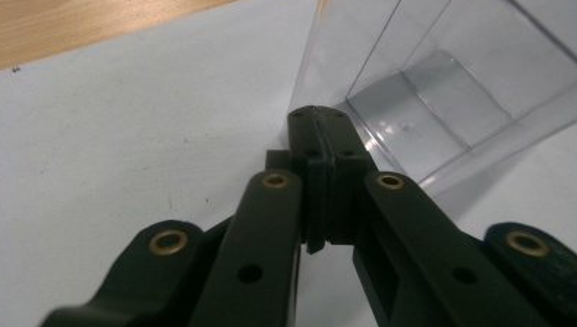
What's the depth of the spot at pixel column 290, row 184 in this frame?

Around 3.1 in

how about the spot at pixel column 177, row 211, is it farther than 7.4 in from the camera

No

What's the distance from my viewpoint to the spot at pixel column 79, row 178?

Around 4.9 in

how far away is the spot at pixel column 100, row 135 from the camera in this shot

Around 5.2 in

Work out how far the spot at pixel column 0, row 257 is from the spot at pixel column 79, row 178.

Around 1.4 in

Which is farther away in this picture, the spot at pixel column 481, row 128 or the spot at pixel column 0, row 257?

The spot at pixel column 481, row 128

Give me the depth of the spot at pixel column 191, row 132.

Around 5.5 in

